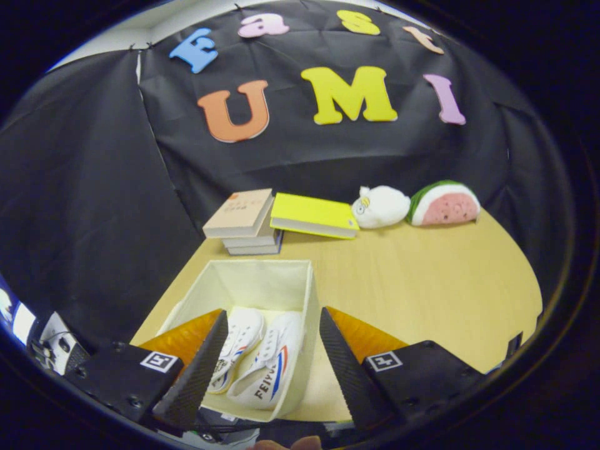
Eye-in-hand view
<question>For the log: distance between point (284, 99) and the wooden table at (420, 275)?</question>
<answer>0.863 meters.</answer>
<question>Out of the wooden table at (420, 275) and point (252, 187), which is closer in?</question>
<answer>The wooden table at (420, 275).</answer>
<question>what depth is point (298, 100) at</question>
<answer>0.685 meters.</answer>
